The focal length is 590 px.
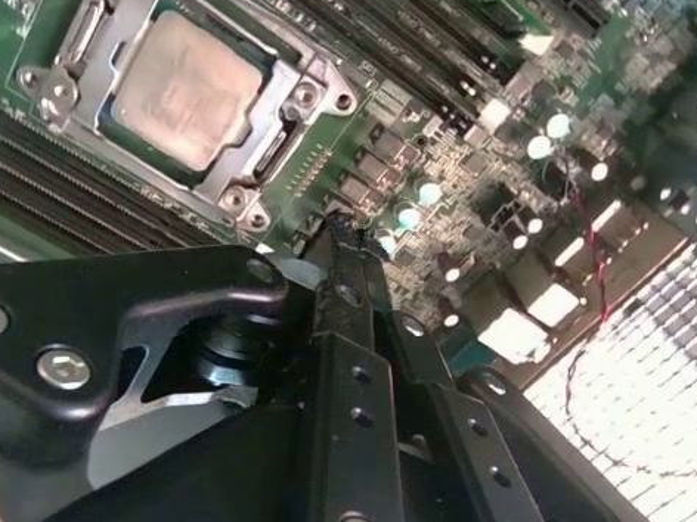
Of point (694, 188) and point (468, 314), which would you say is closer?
point (694, 188)

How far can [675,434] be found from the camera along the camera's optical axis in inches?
6.74

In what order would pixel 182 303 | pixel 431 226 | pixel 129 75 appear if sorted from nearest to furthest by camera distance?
pixel 182 303, pixel 129 75, pixel 431 226

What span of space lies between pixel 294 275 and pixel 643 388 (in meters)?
0.126

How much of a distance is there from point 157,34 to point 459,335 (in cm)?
16.7

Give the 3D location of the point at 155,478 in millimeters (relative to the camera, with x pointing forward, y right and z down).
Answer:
(64, -22, 25)

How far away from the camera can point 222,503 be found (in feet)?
0.212

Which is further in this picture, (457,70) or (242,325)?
(457,70)

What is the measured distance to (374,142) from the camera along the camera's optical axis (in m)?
0.212

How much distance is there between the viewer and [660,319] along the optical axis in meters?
0.197

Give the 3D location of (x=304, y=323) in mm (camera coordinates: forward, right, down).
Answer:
(115, -9, 12)

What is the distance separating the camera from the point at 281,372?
0.362 ft

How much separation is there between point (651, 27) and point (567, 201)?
0.204ft

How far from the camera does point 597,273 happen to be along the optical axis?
8.96 inches

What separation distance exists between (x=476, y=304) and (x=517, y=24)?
0.348 ft

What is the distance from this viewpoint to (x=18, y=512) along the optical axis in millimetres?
58

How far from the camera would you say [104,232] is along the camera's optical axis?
224mm

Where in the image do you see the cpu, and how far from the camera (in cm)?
(189, 90), 19.5 cm
